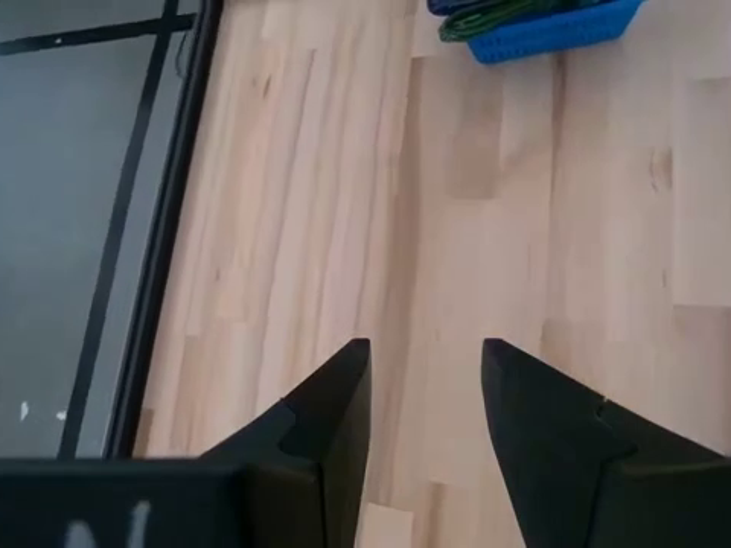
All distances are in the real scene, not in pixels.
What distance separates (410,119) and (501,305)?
0.658ft

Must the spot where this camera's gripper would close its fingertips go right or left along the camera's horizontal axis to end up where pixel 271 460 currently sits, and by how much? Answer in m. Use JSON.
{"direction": "left", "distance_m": 0.025}

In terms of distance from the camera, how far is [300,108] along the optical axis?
52.2 cm

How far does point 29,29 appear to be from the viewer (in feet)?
7.12

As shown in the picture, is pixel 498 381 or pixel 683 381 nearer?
pixel 498 381

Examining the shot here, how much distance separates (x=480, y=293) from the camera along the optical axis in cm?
41.3

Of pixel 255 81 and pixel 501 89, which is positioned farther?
pixel 255 81

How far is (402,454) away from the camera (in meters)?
0.40

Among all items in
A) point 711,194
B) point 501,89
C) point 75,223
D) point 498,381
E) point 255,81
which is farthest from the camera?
point 75,223

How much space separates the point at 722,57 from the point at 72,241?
6.343ft

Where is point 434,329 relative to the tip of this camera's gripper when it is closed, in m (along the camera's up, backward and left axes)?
(-0.027, -0.310, -0.045)

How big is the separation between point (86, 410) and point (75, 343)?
232 mm

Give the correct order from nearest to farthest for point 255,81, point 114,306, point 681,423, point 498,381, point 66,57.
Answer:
point 498,381 < point 681,423 < point 255,81 < point 114,306 < point 66,57

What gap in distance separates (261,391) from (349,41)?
0.37 m

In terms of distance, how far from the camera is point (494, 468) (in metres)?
0.38

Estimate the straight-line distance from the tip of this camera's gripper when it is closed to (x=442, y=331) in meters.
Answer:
0.31

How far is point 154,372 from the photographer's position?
507 mm

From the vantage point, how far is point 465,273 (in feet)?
1.38

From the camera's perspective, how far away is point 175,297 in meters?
0.52

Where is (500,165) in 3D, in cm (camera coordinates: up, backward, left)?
(9.6, -43.3, -12.0)

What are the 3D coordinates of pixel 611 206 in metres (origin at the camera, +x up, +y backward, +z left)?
(0.055, -0.392, -0.200)

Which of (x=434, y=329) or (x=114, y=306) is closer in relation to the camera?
(x=434, y=329)

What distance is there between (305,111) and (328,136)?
0.04 m

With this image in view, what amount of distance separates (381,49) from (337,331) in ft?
0.95

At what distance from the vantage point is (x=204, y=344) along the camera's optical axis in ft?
1.62

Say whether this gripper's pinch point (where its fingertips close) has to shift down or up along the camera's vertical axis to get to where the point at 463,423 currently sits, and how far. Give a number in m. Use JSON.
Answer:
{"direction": "down", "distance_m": 0.101}

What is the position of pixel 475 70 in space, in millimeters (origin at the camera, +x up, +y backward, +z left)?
(192, -462, -105)
